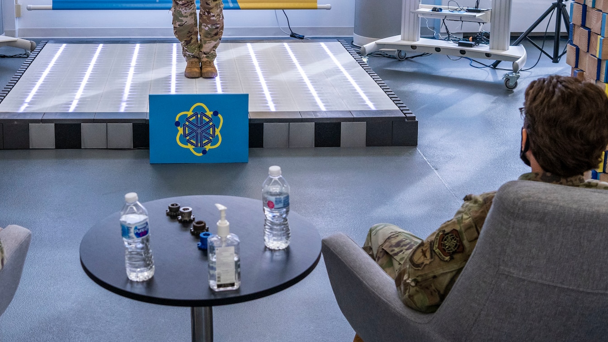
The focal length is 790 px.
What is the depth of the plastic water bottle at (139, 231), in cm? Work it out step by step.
Edges: (131, 192), (142, 281)
Actual size ≈ 22.4 cm
Size in pixels = √((142 − 131)² + (281 − 192)²) = 90 px
Depth = focal length × actual size ÷ size in pixels = 790 × 22.4 ÷ 90 = 196.6 cm
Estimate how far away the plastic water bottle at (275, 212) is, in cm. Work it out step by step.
Edges: (275, 165), (276, 249)
Actual size ≈ 22.7 cm
Size in pixels = √((276 − 275)² + (249 − 165)²) = 84 px
Depth = focal length × actual size ÷ size in pixels = 790 × 22.7 ÷ 84 = 213.5 cm
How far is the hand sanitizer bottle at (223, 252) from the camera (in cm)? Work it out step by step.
Edges: (222, 204), (225, 290)
Actual size ≈ 20.5 cm
Size in pixels = √((225 − 222)² + (290 − 204)²) = 86 px
Depth = focal length × actual size ÷ size in pixels = 790 × 20.5 ÷ 86 = 188.3 cm
